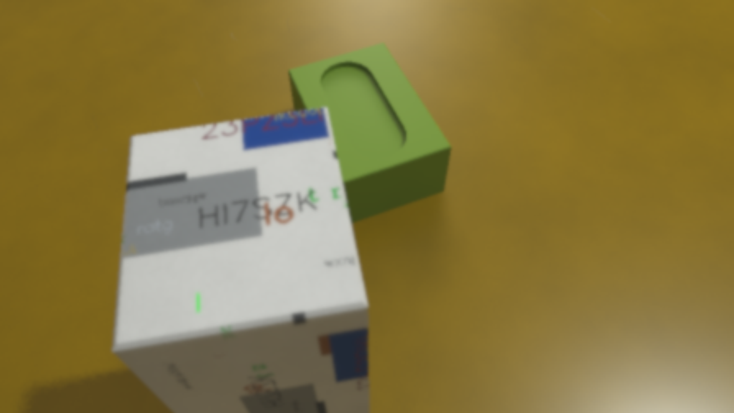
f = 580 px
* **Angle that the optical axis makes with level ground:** 57°
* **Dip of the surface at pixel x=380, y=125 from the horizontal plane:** 0°
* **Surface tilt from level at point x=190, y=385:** 90°
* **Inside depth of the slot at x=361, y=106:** 0.003 m
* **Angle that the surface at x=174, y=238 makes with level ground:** 0°
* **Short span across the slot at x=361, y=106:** 0.023 m
